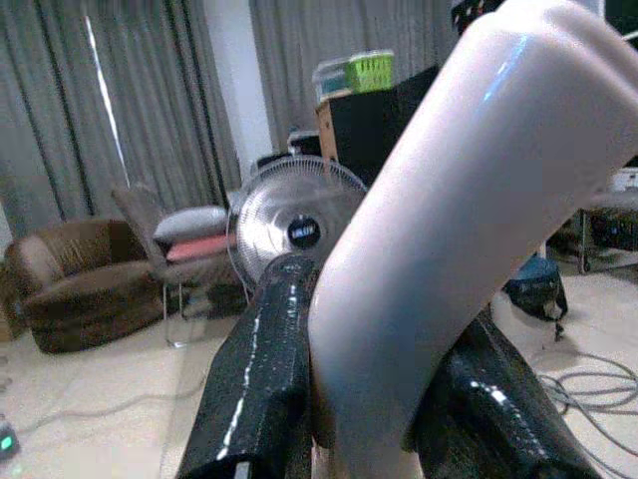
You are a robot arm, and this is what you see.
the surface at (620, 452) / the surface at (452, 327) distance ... 1155 millimeters.
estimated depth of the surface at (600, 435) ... 940 millimeters.
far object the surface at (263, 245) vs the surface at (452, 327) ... The surface at (263, 245).
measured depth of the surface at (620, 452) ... 894 millimeters.
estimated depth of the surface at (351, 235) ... 64 millimeters.
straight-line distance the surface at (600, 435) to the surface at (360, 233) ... 1191 millimeters.
